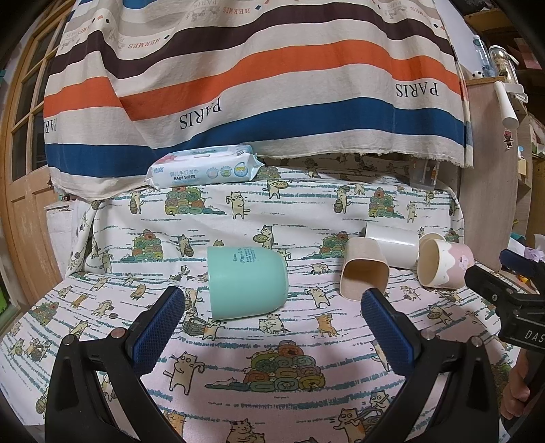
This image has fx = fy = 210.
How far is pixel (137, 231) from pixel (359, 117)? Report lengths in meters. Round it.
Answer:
0.49 meters
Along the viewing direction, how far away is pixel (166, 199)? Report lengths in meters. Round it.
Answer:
It's 0.35 meters away.
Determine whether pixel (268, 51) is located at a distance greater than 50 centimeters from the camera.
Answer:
Nope
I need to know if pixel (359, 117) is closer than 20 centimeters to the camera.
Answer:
Nope
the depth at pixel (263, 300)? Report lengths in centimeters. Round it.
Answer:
That's 23 centimeters.
